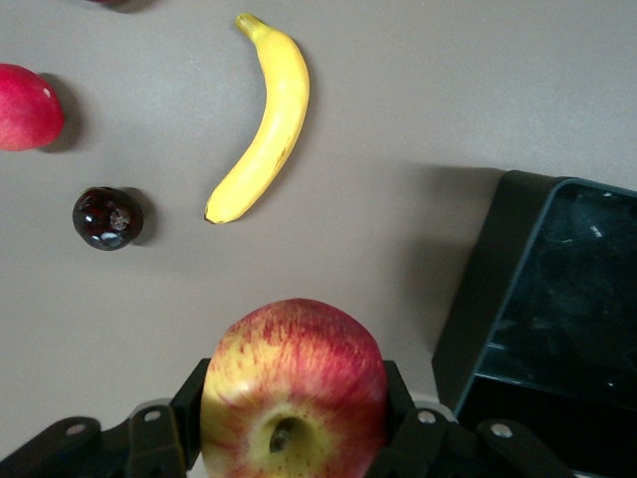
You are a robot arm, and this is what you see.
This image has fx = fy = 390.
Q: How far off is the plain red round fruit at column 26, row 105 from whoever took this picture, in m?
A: It's 0.33 metres away.
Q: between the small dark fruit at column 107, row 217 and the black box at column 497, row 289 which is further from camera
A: Probably the small dark fruit.
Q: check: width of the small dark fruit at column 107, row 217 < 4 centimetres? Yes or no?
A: No.
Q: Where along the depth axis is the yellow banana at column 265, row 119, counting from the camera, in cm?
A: Depth: 34 centimetres.
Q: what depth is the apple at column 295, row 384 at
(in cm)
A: Roughly 12 centimetres from the viewpoint.
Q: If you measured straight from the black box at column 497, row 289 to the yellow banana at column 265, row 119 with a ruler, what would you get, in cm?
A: It comes to 24 centimetres.
